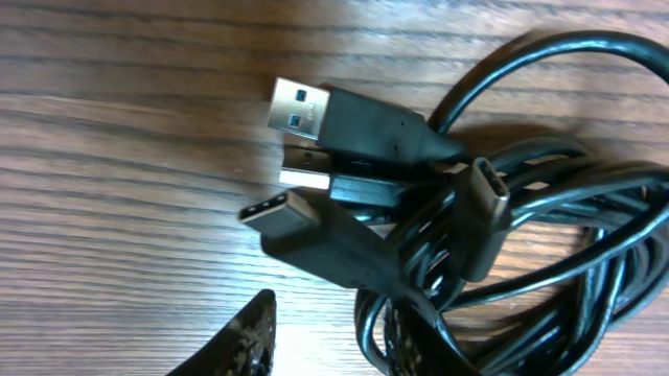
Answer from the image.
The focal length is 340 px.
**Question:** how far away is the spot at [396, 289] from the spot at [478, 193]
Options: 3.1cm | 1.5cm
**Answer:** 3.1cm

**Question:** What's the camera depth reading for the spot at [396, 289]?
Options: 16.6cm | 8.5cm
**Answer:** 8.5cm

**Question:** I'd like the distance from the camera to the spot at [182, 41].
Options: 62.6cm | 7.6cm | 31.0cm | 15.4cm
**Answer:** 7.6cm

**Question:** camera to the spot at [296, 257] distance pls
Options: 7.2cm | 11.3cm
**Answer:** 7.2cm

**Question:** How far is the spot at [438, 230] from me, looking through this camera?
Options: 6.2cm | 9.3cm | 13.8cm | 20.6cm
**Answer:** 9.3cm

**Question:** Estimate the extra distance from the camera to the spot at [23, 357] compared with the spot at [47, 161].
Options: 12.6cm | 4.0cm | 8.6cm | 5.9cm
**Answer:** 4.0cm

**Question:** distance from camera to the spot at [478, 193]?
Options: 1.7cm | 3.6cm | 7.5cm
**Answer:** 7.5cm

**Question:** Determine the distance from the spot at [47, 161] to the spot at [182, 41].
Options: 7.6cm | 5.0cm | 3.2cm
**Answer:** 5.0cm

